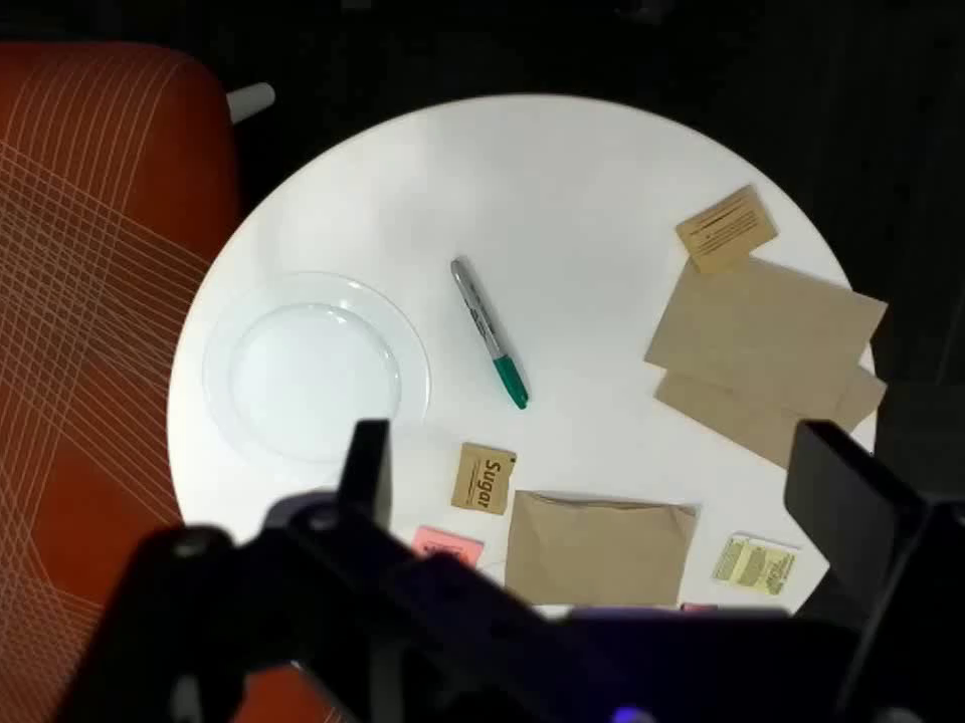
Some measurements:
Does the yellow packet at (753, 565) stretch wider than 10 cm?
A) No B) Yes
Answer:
A
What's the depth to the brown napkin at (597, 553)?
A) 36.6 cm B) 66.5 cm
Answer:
B
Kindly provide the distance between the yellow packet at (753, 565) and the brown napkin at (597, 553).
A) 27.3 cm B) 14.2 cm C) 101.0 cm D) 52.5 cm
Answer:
B
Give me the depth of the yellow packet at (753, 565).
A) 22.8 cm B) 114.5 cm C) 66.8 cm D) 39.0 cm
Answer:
C
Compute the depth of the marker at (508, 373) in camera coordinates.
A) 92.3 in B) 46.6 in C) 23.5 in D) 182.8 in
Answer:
C
